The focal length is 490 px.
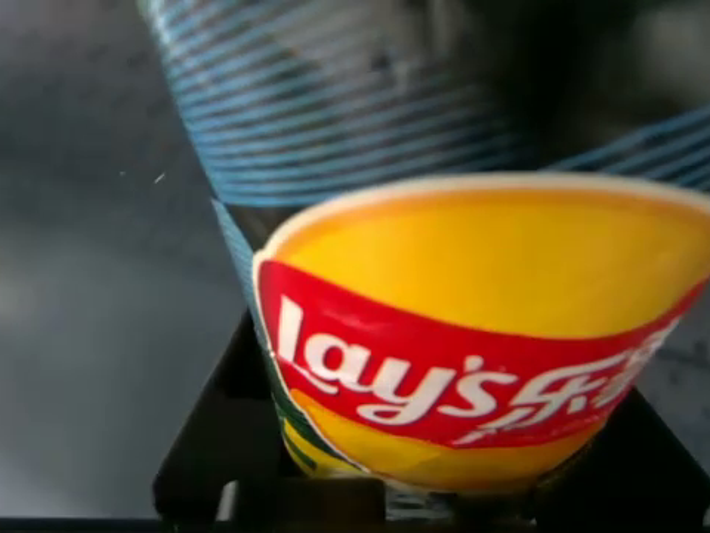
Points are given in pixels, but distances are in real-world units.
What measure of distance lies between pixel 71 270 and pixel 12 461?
14.1 centimetres

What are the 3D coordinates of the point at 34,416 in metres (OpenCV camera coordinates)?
(-0.213, 0.100, 0.322)

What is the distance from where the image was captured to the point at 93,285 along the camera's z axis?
368 millimetres

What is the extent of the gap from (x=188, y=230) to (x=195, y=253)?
18mm

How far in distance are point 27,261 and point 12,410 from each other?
0.412 ft

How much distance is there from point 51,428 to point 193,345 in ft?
0.33

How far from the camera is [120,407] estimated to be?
31.5 cm

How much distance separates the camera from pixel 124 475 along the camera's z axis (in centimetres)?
28.5

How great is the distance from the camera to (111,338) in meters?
0.35

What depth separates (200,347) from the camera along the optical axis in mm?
331

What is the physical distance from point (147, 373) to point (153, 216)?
11.1 cm

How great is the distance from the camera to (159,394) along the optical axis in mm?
317

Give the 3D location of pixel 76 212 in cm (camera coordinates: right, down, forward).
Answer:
(-21.6, -4.2, 37.4)

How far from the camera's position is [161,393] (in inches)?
12.48

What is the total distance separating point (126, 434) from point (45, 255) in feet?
0.59

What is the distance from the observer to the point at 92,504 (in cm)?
27.8

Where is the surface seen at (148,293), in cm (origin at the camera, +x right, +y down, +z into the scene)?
(-15.2, 2.0, 35.7)

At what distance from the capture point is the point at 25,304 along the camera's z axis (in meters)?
0.38
